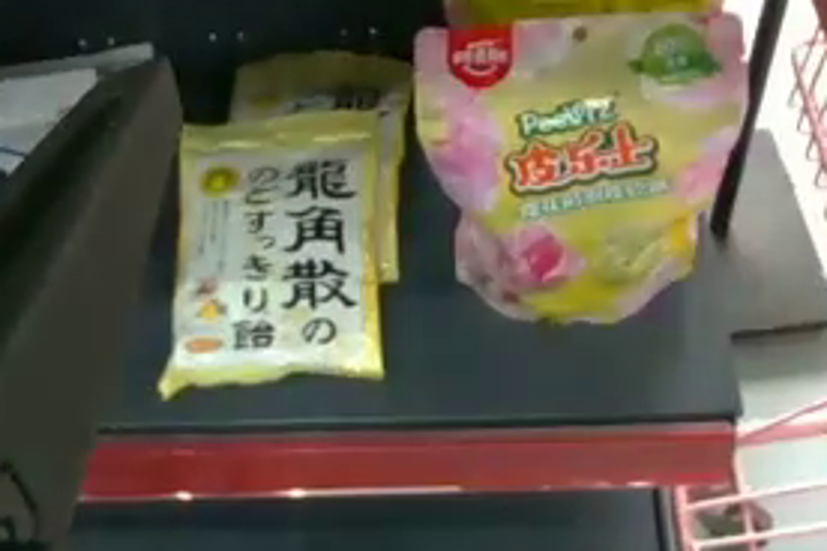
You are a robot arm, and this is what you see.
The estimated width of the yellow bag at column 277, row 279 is 12.3cm.
